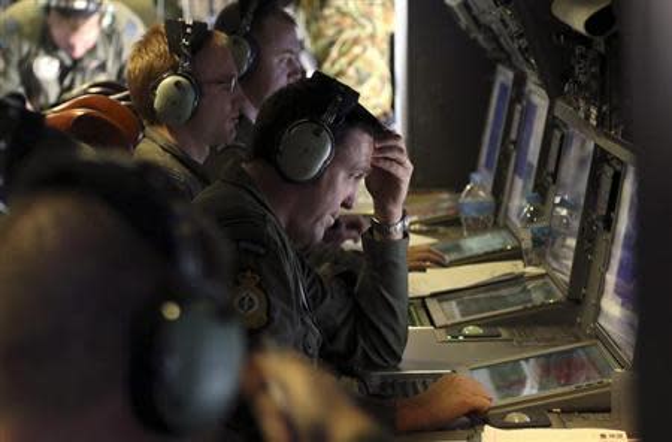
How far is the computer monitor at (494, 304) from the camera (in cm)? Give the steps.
Endpoints: (428, 312), (556, 285)
Actual size ≈ 36.6 cm
Apparent size = √((556 - 428)² + (312 - 285)²) = 131 px
Focal length ≈ 2010 px
Distance = focal length · actual size / apparent size = 2010 · 36.6 / 131 = 561.6 cm
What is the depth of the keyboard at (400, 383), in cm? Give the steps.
Endpoints: (358, 380), (436, 380)
Actual size ≈ 17.6 cm
Apparent size = 436 - 358 = 78 px
Distance = focal length · actual size / apparent size = 2010 · 17.6 / 78 = 453.5 cm
